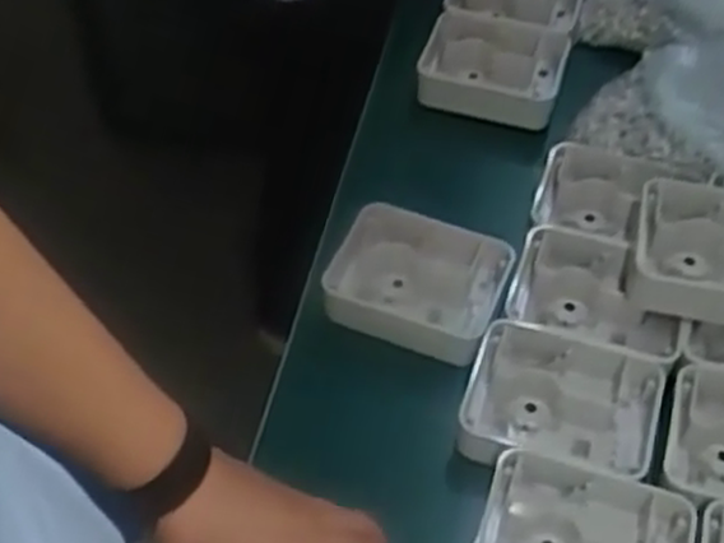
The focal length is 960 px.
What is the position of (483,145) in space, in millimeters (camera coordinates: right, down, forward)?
(109, -112, 856)

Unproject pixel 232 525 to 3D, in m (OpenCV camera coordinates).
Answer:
(-0.070, 0.138, 0.519)

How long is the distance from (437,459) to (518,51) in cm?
35.5

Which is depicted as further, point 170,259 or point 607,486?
point 170,259

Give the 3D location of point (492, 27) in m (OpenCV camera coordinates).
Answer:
(0.116, -0.217, 0.849)

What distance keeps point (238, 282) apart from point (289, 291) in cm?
10.2

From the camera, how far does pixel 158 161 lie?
169.8cm

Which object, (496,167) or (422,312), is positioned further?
(496,167)

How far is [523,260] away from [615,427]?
0.140 m

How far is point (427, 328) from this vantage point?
0.681 metres

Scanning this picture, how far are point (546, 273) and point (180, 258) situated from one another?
1147mm

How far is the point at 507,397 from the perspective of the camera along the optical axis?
66.6 centimetres

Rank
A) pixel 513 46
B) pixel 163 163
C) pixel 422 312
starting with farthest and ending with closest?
pixel 163 163, pixel 513 46, pixel 422 312

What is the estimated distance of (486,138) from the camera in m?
0.851

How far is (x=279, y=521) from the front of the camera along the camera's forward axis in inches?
20.70

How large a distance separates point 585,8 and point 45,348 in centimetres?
62.4

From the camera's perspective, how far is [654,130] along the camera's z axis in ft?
2.539

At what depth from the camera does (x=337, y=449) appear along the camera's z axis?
0.761 m

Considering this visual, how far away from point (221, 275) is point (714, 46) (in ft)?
3.717

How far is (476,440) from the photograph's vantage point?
0.632 metres

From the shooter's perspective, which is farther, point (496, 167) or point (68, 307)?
point (496, 167)

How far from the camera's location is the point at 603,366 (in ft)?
2.232

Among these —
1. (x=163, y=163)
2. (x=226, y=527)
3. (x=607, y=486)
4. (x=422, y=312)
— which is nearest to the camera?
(x=226, y=527)
